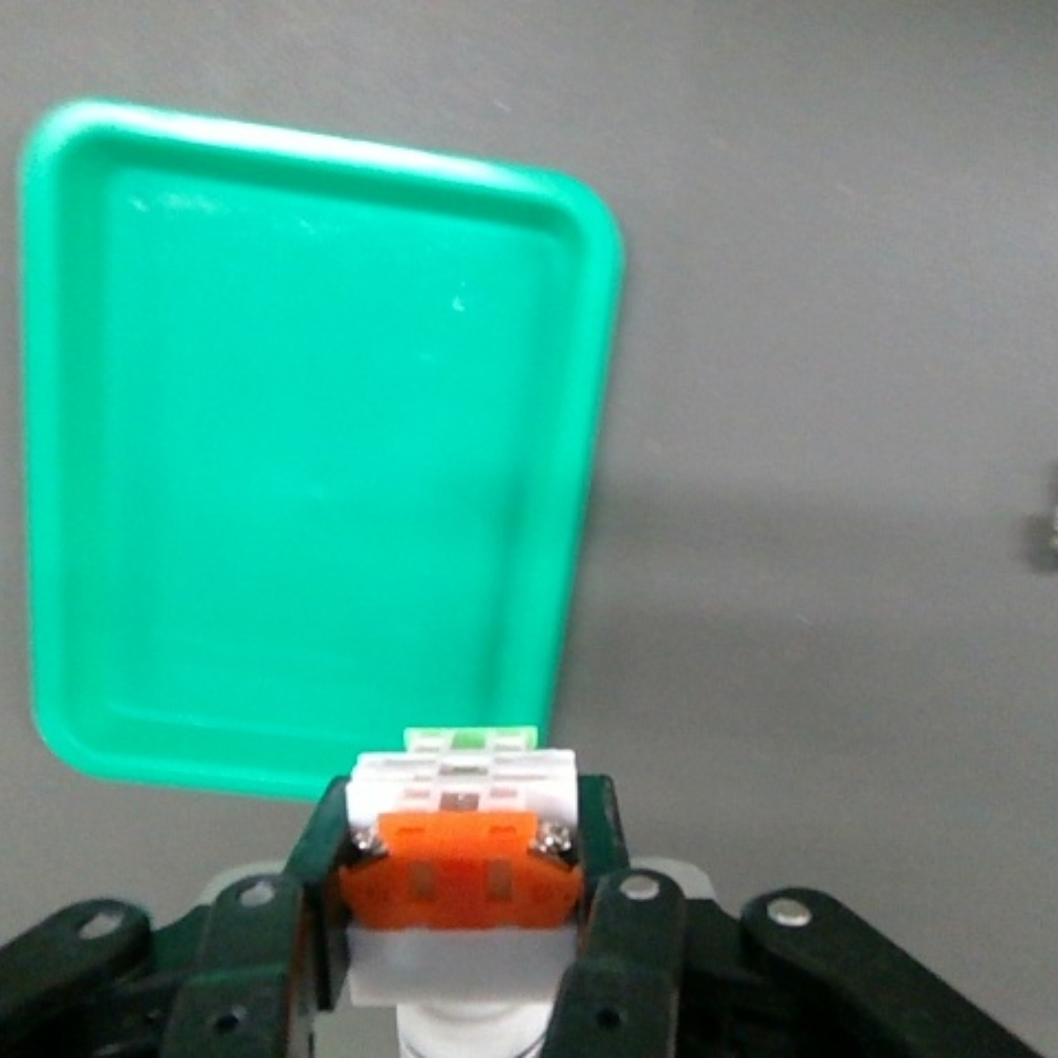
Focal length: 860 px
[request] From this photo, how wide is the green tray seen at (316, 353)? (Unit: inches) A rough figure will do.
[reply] 10 inches
